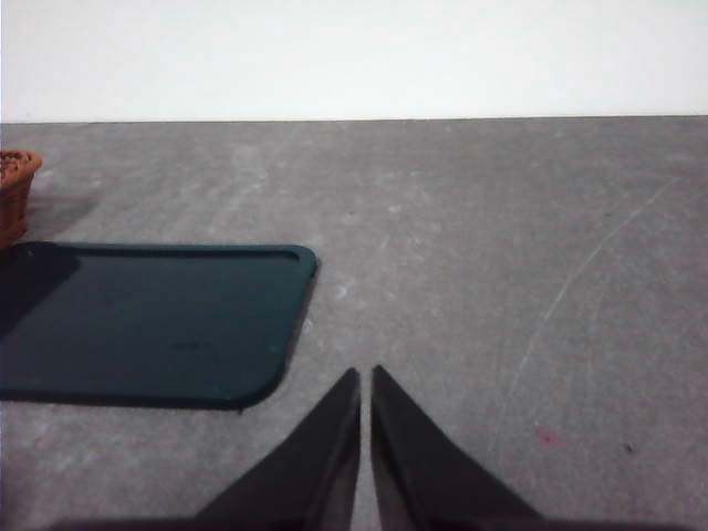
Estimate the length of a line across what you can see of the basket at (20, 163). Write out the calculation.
True size ~ 7.6 cm
Edge pixels: (21, 151), (21, 236)
Size in the image = 236 - 151 = 85 px
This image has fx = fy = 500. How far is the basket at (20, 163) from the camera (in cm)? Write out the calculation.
Distance from the camera = focal length * true size / size in the image = 500 * 7.6 / 85 = 44.7 cm
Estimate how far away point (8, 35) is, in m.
0.697
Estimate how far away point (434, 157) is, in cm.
57.5
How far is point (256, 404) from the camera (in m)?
0.275
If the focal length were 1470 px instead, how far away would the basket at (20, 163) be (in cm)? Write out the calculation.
Distance from the camera = focal length * true size / size in the image = 1470 * 7.6 / 85 = 131.4 cm
